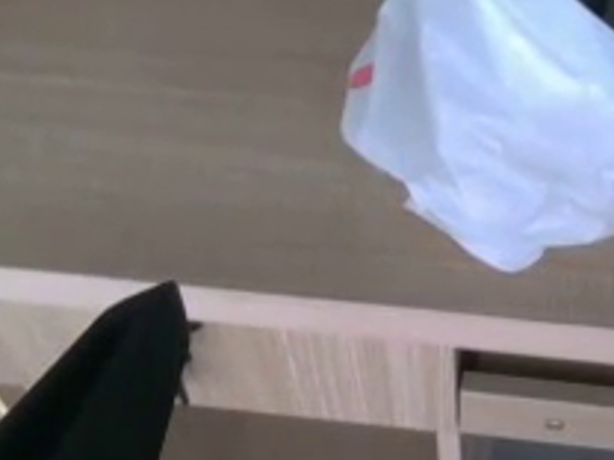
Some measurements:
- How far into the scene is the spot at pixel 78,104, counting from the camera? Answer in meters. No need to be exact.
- 0.58 m
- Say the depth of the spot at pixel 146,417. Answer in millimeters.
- 121 mm
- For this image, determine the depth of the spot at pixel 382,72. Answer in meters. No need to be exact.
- 0.43 m
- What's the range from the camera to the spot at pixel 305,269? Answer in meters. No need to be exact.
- 0.48 m
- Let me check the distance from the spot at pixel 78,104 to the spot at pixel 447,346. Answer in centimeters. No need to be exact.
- 25 cm
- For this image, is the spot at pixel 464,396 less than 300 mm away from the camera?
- no
